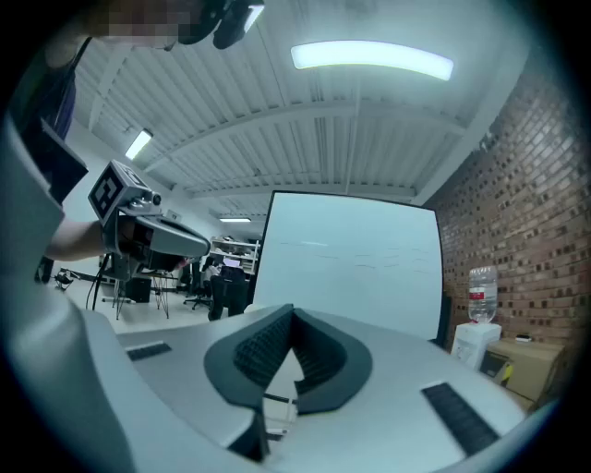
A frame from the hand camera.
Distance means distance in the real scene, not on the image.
The distance separating the spot at <307, 121> and the spot at <205, 220> is roughly 439cm.
The spot at <375, 188> and the spot at <282, 174> sit about 188cm from each other.
A straight line from the spot at <375, 116> to the spot at <308, 184> would be 186cm long.
For the spot at <307, 121> versus the spot at <282, 174>, closer to the camera is the spot at <307, 121>.
